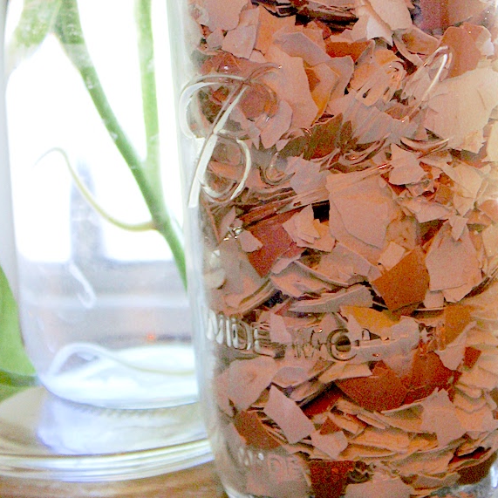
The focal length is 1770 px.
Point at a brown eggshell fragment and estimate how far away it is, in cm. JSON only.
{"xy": [376, 389], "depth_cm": 38.4}
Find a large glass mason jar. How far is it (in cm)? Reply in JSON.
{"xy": [352, 118], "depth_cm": 37.2}
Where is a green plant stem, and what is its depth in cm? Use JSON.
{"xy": [109, 119], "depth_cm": 44.7}
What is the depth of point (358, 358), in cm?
38.4
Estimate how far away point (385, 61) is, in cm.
37.0
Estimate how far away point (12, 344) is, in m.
0.475
